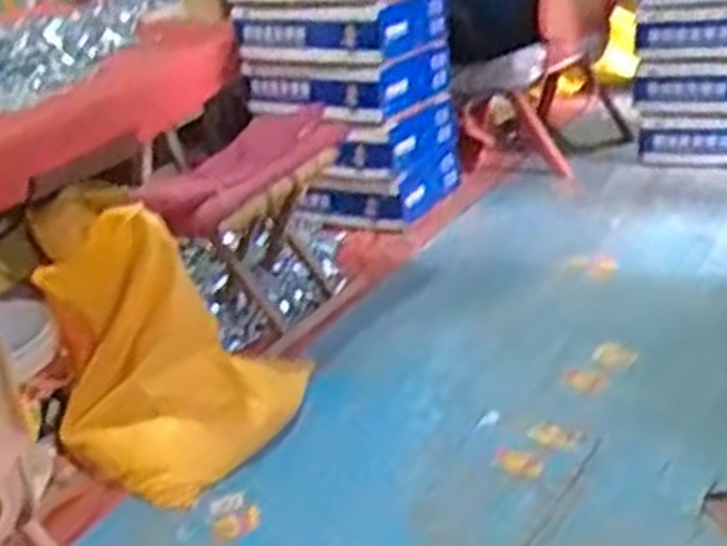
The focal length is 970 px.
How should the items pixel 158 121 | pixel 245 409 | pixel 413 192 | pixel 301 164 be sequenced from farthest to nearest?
pixel 413 192, pixel 158 121, pixel 301 164, pixel 245 409

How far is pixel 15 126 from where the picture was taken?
5.658 ft

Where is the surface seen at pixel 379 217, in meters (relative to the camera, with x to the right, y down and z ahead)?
(0.035, -0.120, 2.113)

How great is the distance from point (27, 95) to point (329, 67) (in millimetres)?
600

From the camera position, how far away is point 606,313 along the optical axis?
1784 mm

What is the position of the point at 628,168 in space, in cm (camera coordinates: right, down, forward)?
(61.8, -24.2, 227.0)

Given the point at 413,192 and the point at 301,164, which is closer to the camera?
the point at 301,164

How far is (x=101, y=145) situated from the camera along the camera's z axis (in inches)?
71.45

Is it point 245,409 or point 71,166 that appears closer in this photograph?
point 245,409

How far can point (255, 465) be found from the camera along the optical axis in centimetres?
147.6

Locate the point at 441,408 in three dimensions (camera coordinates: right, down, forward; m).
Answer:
(0.125, 0.217, 1.566)

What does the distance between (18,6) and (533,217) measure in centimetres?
126.6

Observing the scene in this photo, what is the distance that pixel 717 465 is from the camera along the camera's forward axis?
1383 millimetres

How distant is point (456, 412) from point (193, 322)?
438 millimetres

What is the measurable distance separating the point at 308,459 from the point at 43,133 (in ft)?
2.520

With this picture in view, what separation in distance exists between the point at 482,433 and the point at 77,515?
61.0 centimetres

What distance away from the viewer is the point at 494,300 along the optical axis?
1882 millimetres

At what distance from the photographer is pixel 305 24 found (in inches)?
78.06

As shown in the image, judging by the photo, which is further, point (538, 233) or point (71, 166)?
point (538, 233)

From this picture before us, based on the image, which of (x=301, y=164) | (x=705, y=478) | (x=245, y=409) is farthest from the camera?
(x=301, y=164)

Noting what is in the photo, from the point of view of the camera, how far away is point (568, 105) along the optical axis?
104.65 inches

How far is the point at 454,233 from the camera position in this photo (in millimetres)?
2085

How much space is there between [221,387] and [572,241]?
84.2 cm
